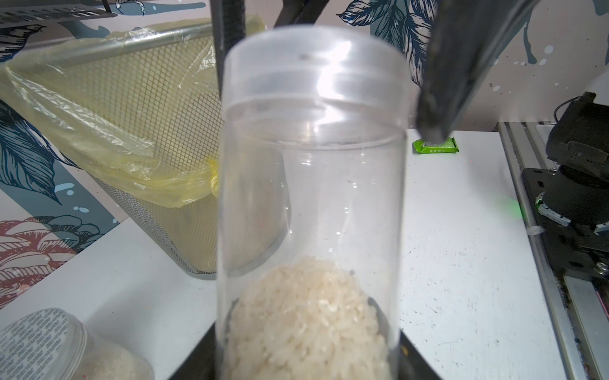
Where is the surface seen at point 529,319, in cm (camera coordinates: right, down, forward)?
(23.4, 13.0, 22.1)

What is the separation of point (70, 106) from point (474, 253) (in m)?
0.44

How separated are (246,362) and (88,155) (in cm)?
20.9

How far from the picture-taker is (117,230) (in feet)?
1.52

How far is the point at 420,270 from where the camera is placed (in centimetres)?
27.9

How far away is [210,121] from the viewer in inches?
7.82

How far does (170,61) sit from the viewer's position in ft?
0.53

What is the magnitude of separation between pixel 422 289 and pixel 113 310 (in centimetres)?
43.1

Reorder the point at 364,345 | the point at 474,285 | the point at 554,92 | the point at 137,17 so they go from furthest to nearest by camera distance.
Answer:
the point at 137,17 > the point at 554,92 > the point at 474,285 > the point at 364,345

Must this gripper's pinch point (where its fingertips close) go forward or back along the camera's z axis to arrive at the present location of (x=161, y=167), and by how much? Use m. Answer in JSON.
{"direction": "forward", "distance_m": 0.100}

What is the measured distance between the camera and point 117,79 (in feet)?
0.50

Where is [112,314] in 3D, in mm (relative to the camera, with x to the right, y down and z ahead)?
(-276, 175, 308)

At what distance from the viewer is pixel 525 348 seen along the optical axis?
20.4 centimetres

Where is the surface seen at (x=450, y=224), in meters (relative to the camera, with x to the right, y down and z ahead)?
(0.223, 0.056, 0.324)

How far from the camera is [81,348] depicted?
0.17 metres

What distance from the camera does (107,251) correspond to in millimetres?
415

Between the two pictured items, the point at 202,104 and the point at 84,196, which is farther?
the point at 84,196

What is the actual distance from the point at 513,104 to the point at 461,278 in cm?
46.0

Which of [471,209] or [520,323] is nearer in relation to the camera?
[520,323]

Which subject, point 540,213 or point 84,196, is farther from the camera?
point 84,196

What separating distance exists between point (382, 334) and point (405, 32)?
0.61 meters

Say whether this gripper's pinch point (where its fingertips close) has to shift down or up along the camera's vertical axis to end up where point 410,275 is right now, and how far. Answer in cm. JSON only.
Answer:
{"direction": "down", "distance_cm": 5.8}

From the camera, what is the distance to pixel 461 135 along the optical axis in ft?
1.66

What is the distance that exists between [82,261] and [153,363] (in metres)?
0.30

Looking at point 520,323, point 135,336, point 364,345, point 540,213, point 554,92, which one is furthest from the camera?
point 554,92

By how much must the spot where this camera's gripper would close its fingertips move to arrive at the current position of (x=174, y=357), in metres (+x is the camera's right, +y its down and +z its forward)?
(-0.151, 0.139, 0.156)

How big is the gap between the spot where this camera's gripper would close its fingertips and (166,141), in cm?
17.5
